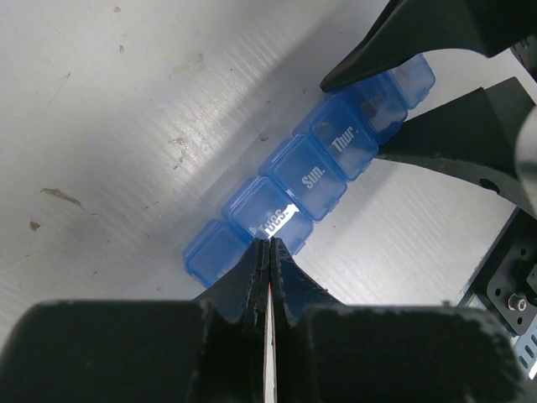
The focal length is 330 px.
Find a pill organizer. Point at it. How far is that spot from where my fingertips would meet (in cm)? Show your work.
Where the fingertips would meet: at (269, 244), depth ≈ 14.9 cm
Pill organizer: at (299, 165), depth ≈ 15.8 cm
Forward = object depth − fingertip depth = 15.8 − 14.9 = 0.9 cm
Right of the fingertips ≈ 1.4 cm
Down from the fingertips ≈ -3.7 cm
Distance = √(forward² + right² + down²) = √(0.9² + 1.4² + (-3.7)²) = 4.1 cm
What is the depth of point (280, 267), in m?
0.102
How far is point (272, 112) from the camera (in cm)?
17.5
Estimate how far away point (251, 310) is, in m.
0.069
